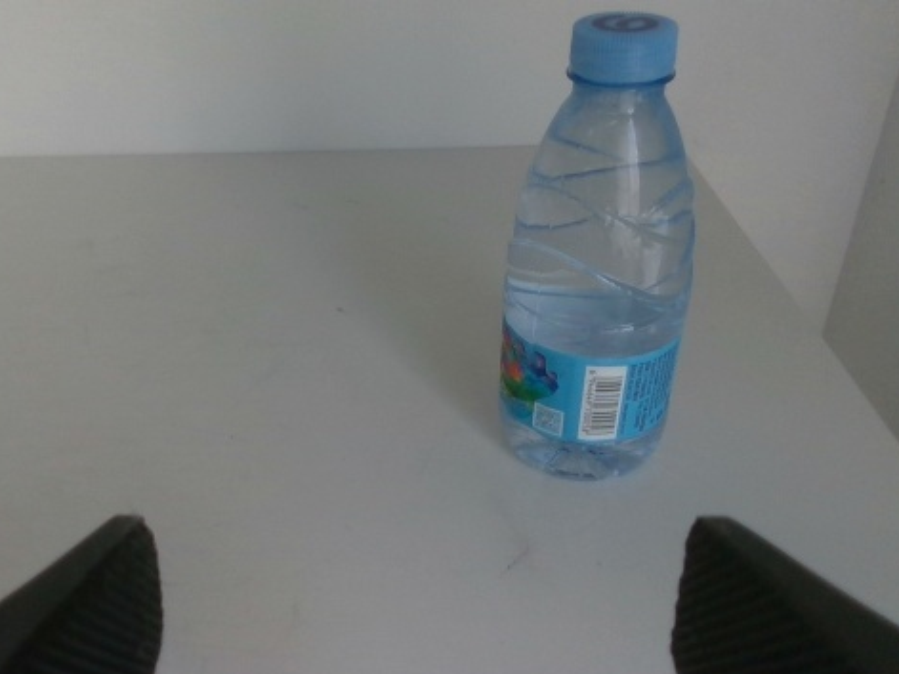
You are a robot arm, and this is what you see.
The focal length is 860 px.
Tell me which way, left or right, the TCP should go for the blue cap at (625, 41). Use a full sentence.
With the gripper as reference, the blue cap at (625, 41) sits to the right.

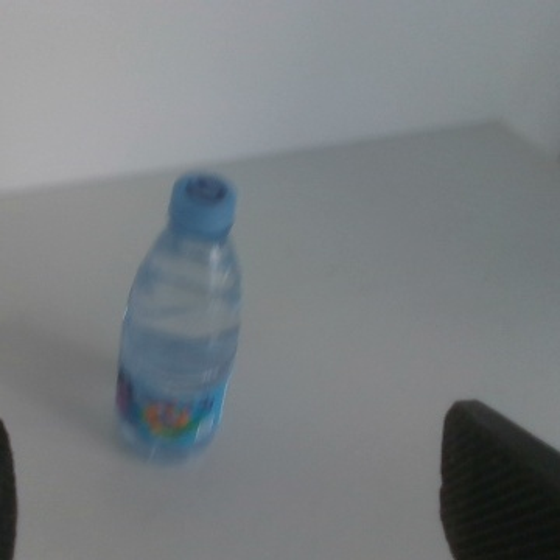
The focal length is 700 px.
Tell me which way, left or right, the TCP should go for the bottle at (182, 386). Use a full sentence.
With the gripper as reference, the bottle at (182, 386) sits to the left.

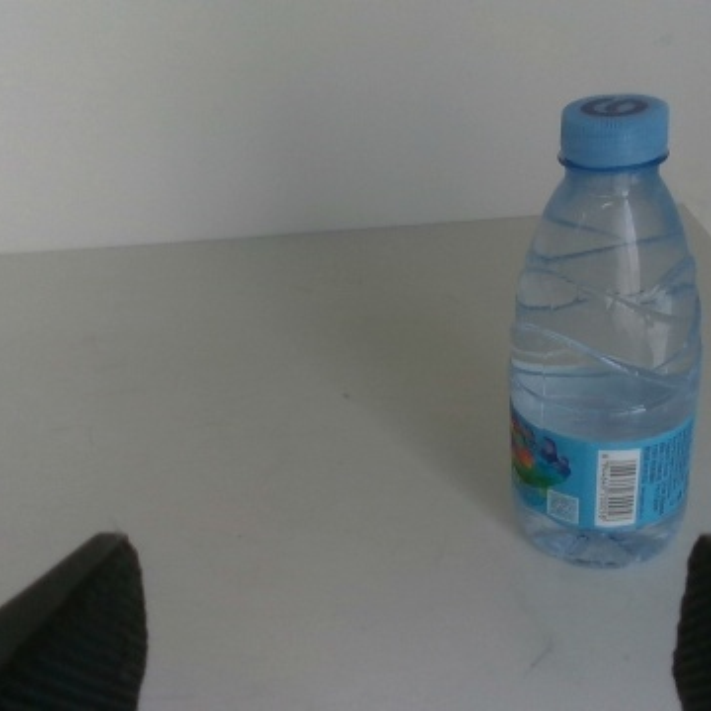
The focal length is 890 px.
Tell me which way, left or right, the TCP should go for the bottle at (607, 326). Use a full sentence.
With the gripper as reference, the bottle at (607, 326) sits to the right.

